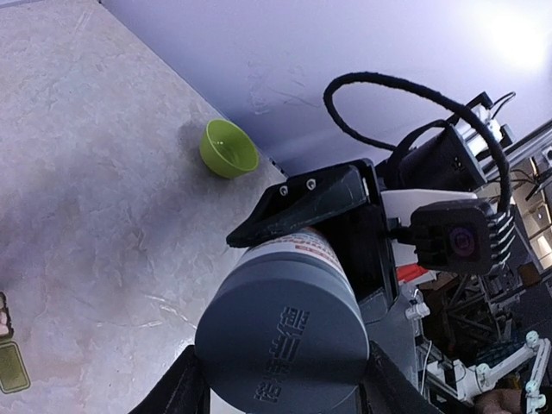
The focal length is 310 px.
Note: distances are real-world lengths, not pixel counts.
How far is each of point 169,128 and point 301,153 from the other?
1.172 feet

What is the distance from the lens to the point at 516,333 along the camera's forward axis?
2.37 meters

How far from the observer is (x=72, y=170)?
0.31 m

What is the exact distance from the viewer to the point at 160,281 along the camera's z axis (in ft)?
1.09

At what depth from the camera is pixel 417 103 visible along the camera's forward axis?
0.61 meters

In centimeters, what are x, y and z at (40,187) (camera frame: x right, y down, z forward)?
(-26.3, -2.2, 26.7)

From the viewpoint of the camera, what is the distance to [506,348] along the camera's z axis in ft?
6.71

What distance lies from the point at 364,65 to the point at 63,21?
0.62 m

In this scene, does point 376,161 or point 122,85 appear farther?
point 376,161

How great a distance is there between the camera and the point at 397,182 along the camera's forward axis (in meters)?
0.23

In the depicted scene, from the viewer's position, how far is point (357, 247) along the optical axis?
0.587 feet

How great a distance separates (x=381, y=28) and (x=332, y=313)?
25.32 inches

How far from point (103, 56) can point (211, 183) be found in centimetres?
31.6

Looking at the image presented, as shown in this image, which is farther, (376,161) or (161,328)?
(376,161)

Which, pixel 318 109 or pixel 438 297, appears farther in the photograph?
pixel 438 297

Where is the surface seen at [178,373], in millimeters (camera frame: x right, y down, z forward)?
(-28, 46, 73)

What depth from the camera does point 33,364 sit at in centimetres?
18.0
